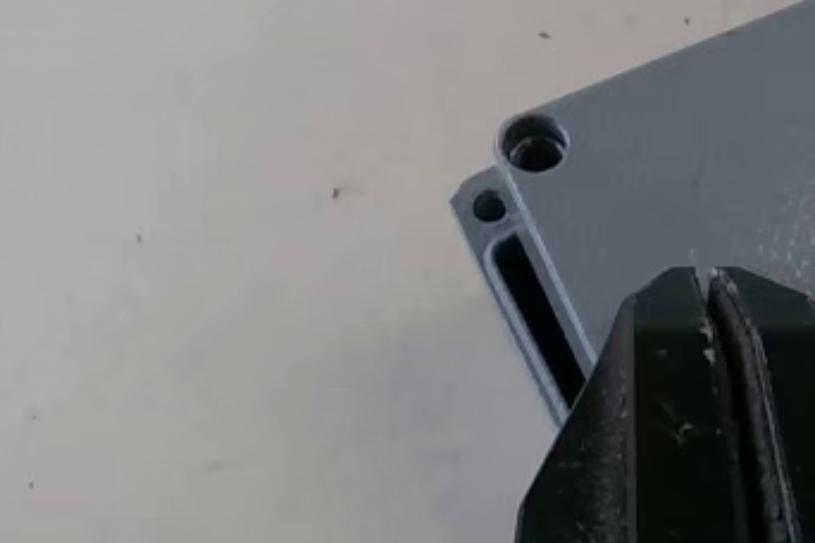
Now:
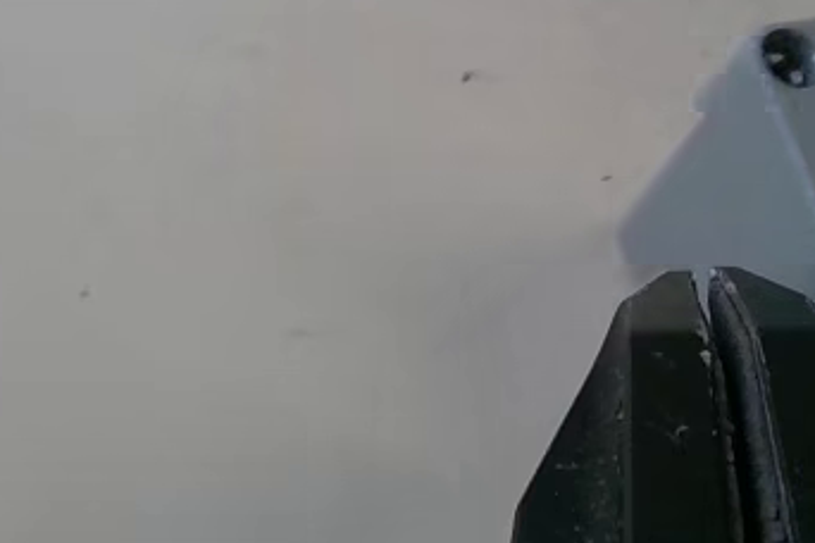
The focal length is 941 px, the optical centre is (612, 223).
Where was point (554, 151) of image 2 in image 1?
[421, 242]
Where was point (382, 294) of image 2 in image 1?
[282, 412]
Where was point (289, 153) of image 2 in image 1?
[189, 306]
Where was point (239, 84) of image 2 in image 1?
[140, 256]
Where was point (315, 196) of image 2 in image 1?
[215, 338]
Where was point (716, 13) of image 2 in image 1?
[567, 60]
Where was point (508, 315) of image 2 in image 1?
[395, 406]
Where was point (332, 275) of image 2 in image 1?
[237, 405]
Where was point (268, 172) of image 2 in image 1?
[173, 328]
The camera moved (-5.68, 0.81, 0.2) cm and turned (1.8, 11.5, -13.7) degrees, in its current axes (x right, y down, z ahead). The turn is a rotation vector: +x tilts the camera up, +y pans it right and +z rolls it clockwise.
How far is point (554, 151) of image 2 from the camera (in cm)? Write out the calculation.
In image 1: (421, 242)
Lens distortion: small
Without the rotation = (421, 242) rotated by (-1.8, -11.5, 13.7) degrees = (212, 201)
Disparity in x = 212 - 554 = -342 px
Pixels from centre = 212 - 612 = -400 px
Depth = (focal length × move right - pixels from centre × move ahead) / disparity = (941 × (-5.68) - (-400) × 0.2) / (-342) = (-5344.88 - (-80)) / (-342) = -5264.88 / (-342) = 15.4 cm
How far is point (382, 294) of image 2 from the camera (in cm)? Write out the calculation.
In image 1: (282, 412)
Lens distortion: small
Without the rotation = (282, 412) rotated by (-1.8, -11.5, 13.7) degrees = (4, 347)
Disparity in x = 4 - 382 = -378 px
Pixels from centre = 4 - 612 = -608 px
Depth = (focal length × move right - pixels from centre × move ahead) / disparity = (941 × (-5.68) - (-608) × 0.2) / (-378) = (-5344.88 - (-121.6)) / (-378) = -5223.28 / (-378) = 13.8 cm
